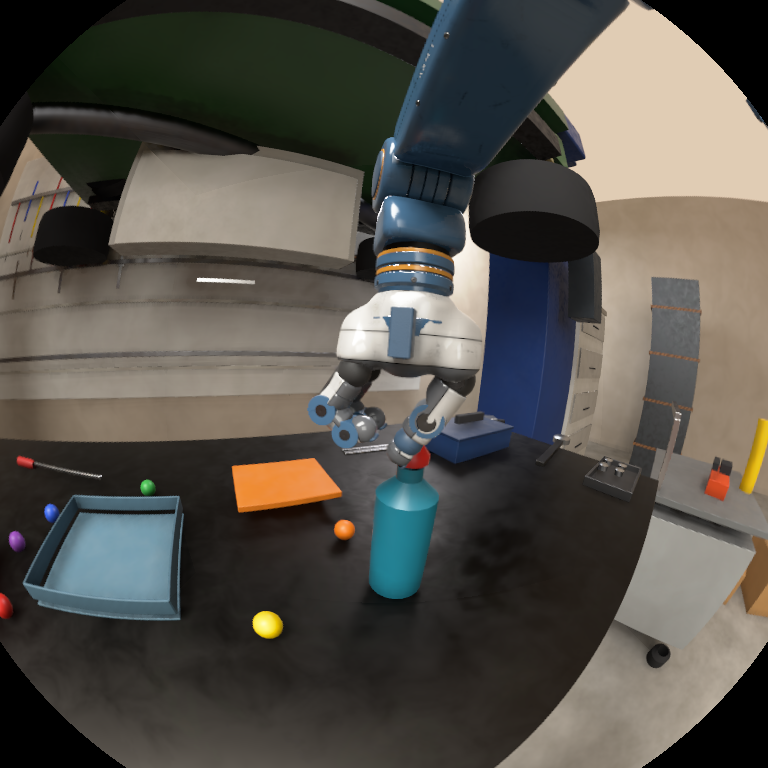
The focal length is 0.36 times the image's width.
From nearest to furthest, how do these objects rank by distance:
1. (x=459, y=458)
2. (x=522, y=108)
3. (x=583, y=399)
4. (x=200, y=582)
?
(x=522, y=108) → (x=200, y=582) → (x=459, y=458) → (x=583, y=399)

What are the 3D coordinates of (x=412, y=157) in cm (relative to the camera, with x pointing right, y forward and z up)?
(1.9, 13.9, 14.8)

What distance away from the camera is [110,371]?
150.6 centimetres

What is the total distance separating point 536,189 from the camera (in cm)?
81.5

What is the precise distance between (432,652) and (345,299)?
8.654 ft

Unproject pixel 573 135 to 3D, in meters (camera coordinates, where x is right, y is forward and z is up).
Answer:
(1.177, 0.936, 1.543)

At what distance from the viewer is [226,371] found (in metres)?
2.09

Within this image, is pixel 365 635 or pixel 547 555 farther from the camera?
pixel 547 555

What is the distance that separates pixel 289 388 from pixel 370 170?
6.200 feet

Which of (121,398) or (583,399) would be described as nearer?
(121,398)

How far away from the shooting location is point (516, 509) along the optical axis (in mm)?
468

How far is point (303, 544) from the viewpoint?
0.35 meters

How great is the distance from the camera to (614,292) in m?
2.92

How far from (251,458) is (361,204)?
180.7cm

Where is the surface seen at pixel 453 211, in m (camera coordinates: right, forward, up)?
(0.051, 0.174, 0.127)

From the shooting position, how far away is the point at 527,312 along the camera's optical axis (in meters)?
1.60

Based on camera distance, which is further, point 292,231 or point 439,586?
point 292,231

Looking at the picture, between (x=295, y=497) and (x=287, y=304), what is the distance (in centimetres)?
215.1

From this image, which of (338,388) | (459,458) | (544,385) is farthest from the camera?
(544,385)

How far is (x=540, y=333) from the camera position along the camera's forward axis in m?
1.53

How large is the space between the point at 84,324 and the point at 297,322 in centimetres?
200.3

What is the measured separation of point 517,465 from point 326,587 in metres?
0.59

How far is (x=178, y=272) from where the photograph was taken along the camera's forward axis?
171.1 centimetres
